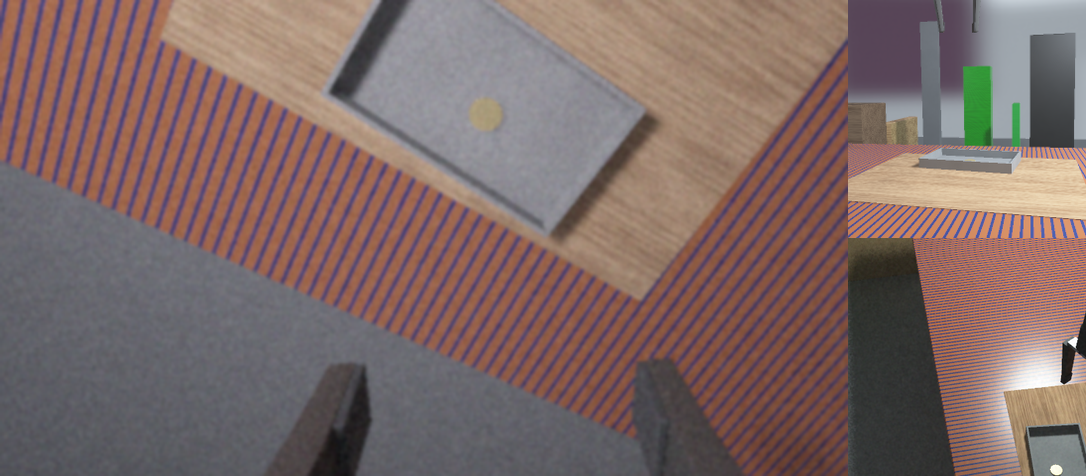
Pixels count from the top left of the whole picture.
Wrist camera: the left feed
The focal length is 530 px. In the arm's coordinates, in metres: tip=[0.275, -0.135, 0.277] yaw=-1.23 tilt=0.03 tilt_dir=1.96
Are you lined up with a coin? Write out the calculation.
Coin: at (486, 113)
Where the gripper would land: (511, 119)
Error right in the picture: about -0.019 m
Error up in the picture: about 0.006 m
Picture right, in the arm's axes = (cos(yaw), sin(yaw)) = (cos(-1.23), sin(-1.23)) = (0.334, -0.942)
Picture up, in the arm's axes = (-sin(yaw), cos(yaw)) = (0.942, 0.334)
Move = error right * picture right + error up * picture up = -0.019 * (0.334, -0.942) + 0.006 * (0.942, 0.334) = (-0.001, 0.020) m
New position = tip + move = (0.275, -0.135) + (-0.001, 0.020) = (0.274, -0.115) m
Distance to move = sqrt((-0.001)^2 + 0.020^2) = 0.02002 m
Lined up (within 0.02 m)? 0.02002 >= 0.02, so no
